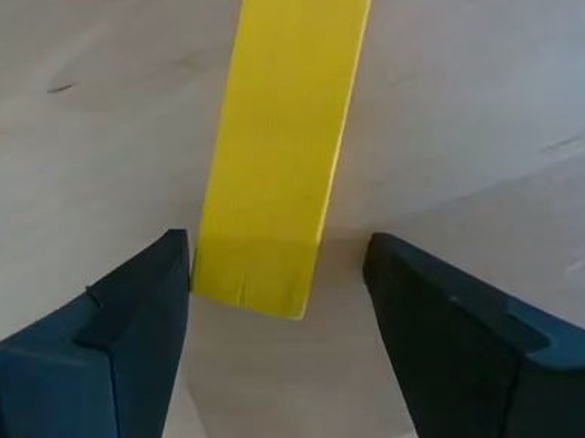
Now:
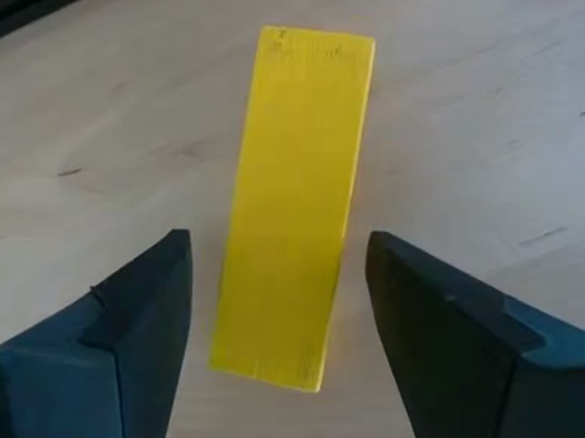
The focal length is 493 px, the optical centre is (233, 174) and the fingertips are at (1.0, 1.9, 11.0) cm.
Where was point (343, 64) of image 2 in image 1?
out of view
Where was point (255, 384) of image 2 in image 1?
[240, 311]
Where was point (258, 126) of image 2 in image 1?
[248, 48]
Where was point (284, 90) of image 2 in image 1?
[278, 4]
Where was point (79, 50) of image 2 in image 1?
out of view
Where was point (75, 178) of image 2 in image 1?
[65, 95]
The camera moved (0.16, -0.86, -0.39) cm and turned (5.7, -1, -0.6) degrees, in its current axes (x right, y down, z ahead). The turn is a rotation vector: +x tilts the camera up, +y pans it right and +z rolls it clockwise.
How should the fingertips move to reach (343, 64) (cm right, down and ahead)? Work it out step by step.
Same point in image 1: out of view, so can't triangulate
Estimated depth ≈ 10.5 cm
Right of the camera = (x - centre x) * depth / focal length = (343 - 233) * 10.5 / 493 = 2.3 cm
Down from the camera = (y - centre y) * depth / focal length = (64 - 174) * 10.5 / 493 = -2.3 cm
From the fingertips = (right, down, depth) - fingertips = (2.3, -2.3, 10.5) - (1.0, 1.9, 11.0) = (1.3, -4.2, -0.5) cm
Would closing now pinch that exact spot? no
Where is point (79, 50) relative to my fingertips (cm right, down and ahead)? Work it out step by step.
Same point in image 1: out of view, so can't triangulate
Estimated depth ≈ 12.5 cm
Right of the camera = (x - centre x) * depth / focal length = (79 - 233) * 12.5 / 493 = -3.9 cm
Down from the camera = (y - centre y) * depth / focal length = (50 - 174) * 12.5 / 493 = -3.1 cm
From the fingertips = (right, down, depth) - fingertips = (-3.9, -3.1, 12.5) - (1.0, 1.9, 11.0) = (-4.9, -5.0, 1.5) cm
Would closing now pinch that exact spot? no
